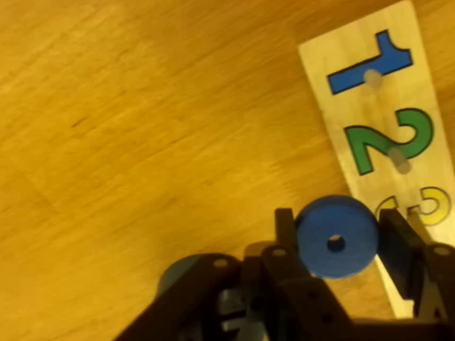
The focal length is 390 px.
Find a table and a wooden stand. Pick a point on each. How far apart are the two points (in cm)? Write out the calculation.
Table: pixel (118, 184), depth ≈ 22.7 cm
Wooden stand: pixel (382, 122), depth ≈ 20.2 cm
Offset across the image ≈ 15.1 cm
Depth offset = 22.7 - 20.2 = 2.5 cm
Distance = sqrt(offset across the image^2 + depth offset^2) = sqrt(15.1^2 + 2.5^2) = 15.3 cm
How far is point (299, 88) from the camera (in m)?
0.199
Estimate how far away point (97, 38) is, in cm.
19.3
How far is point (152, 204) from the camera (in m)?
0.232
